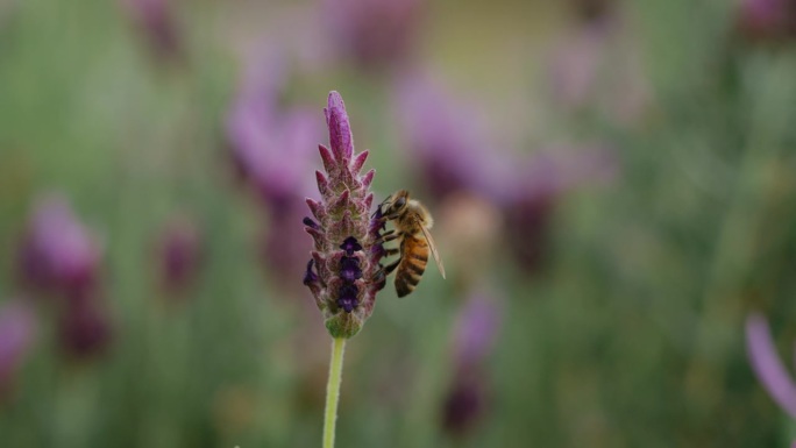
<question>What's the length of the vector from the point at (332,236) to the bee at (409,239)?</question>
<answer>around 1.5 in</answer>
<question>Looking at this photo, what's the depth of the bee at (409,239)?</question>
<answer>around 8.3 in</answer>
<question>Measure how far the point at (59,285) and the point at (63,239) are from each other.</question>
<answer>around 0.4 in</answer>
<question>What's the camera's distance to the point at (63,239)?</question>
<answer>around 11.7 in</answer>
<question>depth from camera for the point at (350,283)</question>
<answer>around 6.8 in</answer>
<question>Give me the range from the camera to the point at (332,236).</question>
<answer>around 6.8 in</answer>
<question>distance from camera to the point at (59,285)?</question>
<answer>around 11.8 in</answer>
